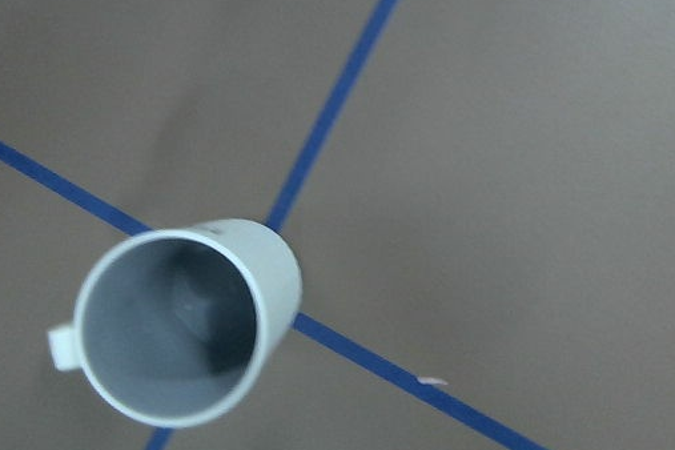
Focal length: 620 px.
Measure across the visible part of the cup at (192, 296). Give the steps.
True span ≈ 11.2 cm
Edge pixels: (116, 408), (245, 220)
Apparent span = √((245 − 116)² + (408 − 220)²) = 228 px
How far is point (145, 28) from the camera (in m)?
0.364
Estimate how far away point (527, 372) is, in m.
0.330
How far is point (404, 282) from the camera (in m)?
0.340
